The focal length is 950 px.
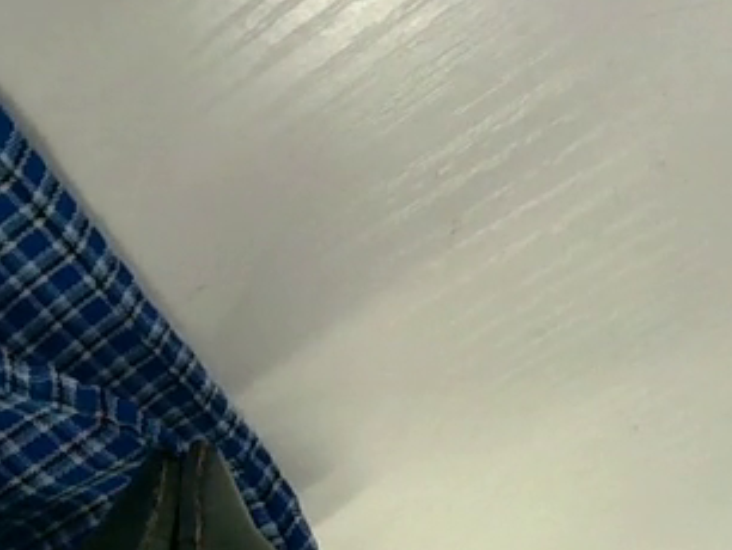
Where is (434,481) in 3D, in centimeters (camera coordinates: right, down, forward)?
(1.3, 4.0, 18.3)

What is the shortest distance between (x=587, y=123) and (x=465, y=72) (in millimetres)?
23

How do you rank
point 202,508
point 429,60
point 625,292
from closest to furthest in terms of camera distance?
point 202,508 → point 429,60 → point 625,292

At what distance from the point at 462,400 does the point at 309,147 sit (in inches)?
2.31

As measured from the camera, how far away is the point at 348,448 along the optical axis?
17.3cm

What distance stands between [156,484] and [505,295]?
7.1 cm

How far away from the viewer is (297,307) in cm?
15.5

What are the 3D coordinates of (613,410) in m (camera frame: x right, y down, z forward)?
(0.046, 0.026, 0.185)

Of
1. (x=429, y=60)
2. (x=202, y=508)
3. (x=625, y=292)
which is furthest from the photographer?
(x=625, y=292)

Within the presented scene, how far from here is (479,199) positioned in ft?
0.506

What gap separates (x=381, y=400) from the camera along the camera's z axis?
0.169m

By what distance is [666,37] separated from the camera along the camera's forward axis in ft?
0.490

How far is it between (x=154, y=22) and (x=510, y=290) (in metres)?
0.074

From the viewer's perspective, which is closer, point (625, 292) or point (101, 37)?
point (101, 37)

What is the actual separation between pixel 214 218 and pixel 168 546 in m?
0.058

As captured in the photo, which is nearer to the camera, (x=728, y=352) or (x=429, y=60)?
(x=429, y=60)

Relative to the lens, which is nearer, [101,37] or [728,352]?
[101,37]

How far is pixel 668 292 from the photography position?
174mm

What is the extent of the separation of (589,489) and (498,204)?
70 mm

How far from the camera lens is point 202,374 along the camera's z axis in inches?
5.94

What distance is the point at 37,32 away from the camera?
122mm

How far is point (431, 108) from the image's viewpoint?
14.4cm

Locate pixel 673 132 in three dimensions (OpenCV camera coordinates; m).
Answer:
(0.047, -0.022, 0.158)
